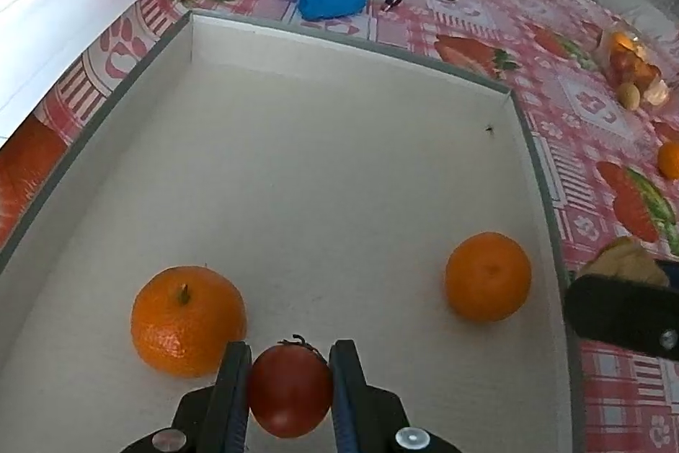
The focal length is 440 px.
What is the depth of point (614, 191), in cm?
24.8
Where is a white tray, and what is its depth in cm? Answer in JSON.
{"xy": [349, 155], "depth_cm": 22.5}
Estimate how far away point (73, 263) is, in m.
0.17
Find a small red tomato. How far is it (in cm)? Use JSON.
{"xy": [287, 391], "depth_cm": 10.5}
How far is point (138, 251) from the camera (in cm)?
17.7
